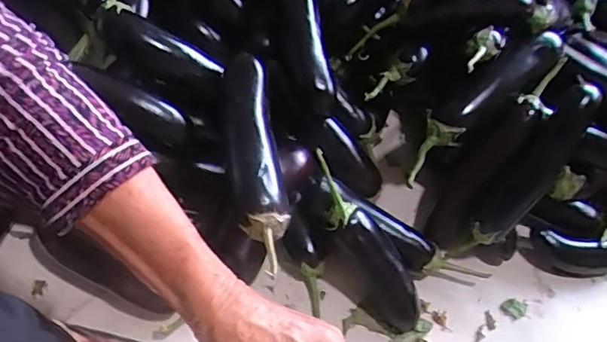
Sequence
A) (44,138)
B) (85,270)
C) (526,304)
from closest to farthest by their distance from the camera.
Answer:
1. (44,138)
2. (85,270)
3. (526,304)

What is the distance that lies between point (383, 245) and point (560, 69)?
1.147ft

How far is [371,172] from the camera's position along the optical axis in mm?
751

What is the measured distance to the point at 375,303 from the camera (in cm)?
67.7

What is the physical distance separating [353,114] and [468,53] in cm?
17.9

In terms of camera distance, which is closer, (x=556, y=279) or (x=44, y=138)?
(x=44, y=138)

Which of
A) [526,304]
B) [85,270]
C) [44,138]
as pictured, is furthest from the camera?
[526,304]

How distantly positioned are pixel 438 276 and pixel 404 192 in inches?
5.48

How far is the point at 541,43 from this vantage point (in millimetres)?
723

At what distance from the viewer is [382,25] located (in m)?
0.74

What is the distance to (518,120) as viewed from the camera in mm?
711

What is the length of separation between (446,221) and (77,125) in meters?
0.55

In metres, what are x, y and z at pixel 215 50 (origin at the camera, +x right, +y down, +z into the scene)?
(-0.117, -0.162, 0.688)

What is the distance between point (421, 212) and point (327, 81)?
25.5cm

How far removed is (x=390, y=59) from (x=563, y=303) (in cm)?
42.2

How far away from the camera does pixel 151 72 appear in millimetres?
653

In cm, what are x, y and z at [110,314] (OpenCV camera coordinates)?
(-24.5, 18.2, 65.2)

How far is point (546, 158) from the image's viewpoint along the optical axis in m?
0.67

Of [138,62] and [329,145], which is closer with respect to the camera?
[138,62]

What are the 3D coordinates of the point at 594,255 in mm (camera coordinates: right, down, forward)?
(412, 120, 727)

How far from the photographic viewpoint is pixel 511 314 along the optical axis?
0.71 metres

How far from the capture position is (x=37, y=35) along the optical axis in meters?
0.31

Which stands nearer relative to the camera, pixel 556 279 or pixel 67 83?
pixel 67 83
